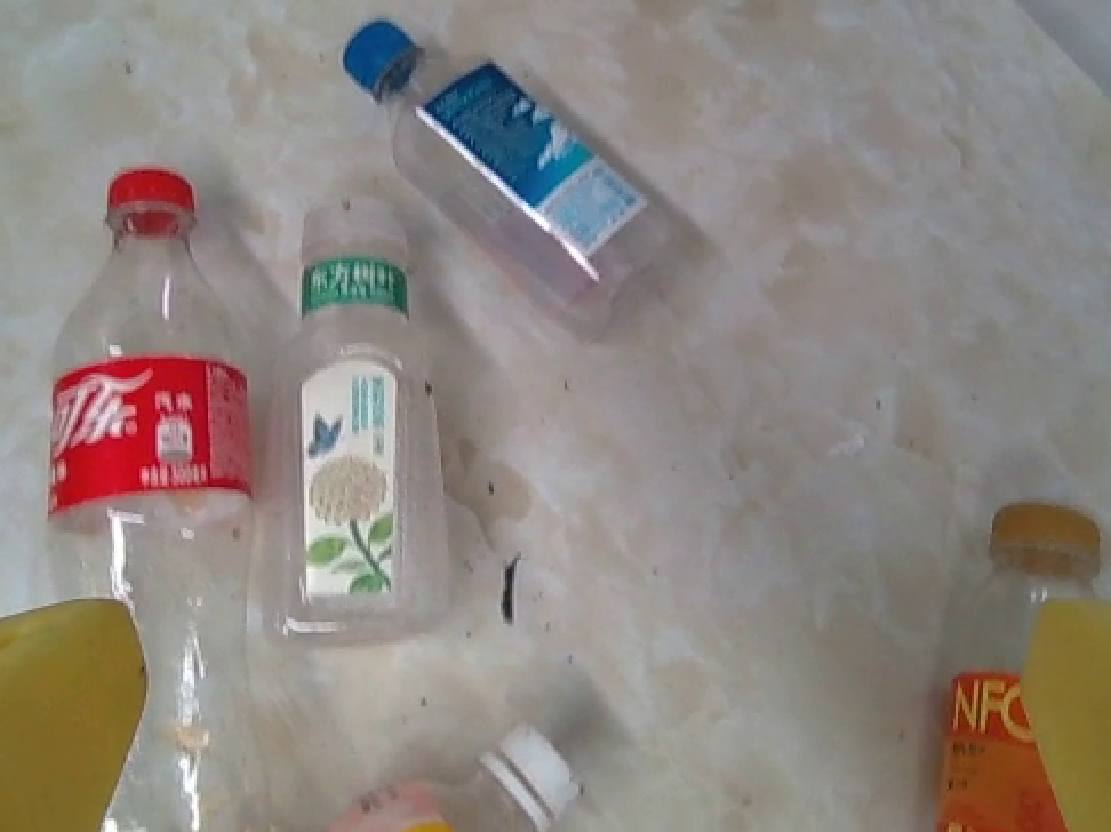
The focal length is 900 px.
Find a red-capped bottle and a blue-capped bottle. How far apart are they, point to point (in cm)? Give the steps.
Red-capped bottle: pixel (152, 414), depth ≈ 28.3 cm
Blue-capped bottle: pixel (513, 170), depth ≈ 35.1 cm
Gap in the image plane ≈ 14.0 cm
Depth gap = 35.1 - 28.3 = 6.8 cm
Distance = √(gap in the image plane² + depth gap²) = √(14.0² + 6.8²) = 15.6 cm
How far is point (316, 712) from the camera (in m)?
0.313
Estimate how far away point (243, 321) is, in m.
0.363
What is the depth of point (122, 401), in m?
0.282
